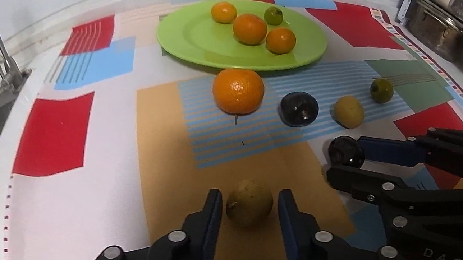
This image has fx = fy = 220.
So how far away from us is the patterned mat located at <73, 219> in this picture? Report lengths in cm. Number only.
10.8
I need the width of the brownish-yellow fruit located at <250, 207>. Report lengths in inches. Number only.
1.1
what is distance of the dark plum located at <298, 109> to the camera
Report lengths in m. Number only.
0.162
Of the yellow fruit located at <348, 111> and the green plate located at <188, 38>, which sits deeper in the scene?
green plate
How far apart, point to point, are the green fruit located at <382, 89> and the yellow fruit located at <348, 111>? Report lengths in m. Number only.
0.071
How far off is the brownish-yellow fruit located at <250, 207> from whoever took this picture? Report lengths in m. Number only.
0.112
